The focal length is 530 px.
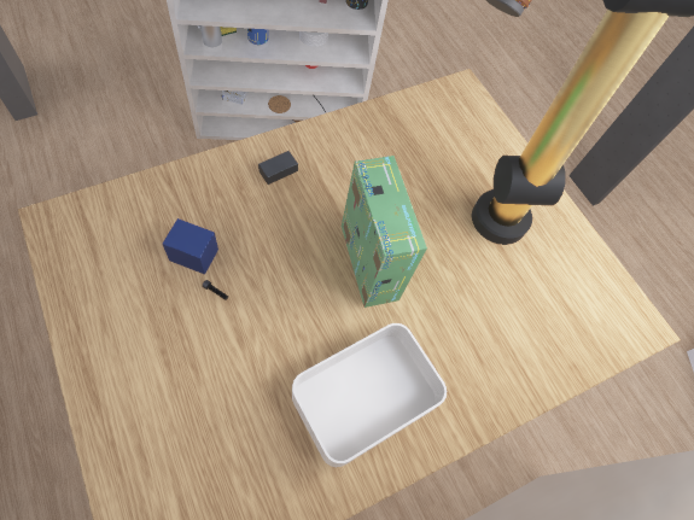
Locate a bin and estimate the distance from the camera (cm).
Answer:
(367, 393), 88.7 cm

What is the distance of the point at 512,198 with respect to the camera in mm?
918

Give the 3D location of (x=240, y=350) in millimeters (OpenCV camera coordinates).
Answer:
(-182, 154, 897)

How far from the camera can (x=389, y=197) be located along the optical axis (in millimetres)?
813

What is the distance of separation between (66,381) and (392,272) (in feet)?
1.818

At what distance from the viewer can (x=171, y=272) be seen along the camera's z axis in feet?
3.097

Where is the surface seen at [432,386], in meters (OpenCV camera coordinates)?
(0.141, 0.211, 0.894)

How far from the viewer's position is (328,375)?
2.929 ft

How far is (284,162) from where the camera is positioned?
1.043 meters

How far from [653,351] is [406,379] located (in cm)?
46.1

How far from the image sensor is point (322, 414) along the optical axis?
864 mm

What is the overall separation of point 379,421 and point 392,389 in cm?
5.8

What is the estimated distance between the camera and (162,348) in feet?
2.897

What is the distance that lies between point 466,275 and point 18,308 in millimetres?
1540

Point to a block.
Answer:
[191,246]

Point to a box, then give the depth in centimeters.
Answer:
[278,167], 103.6 centimeters

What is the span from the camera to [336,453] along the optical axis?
0.841 metres
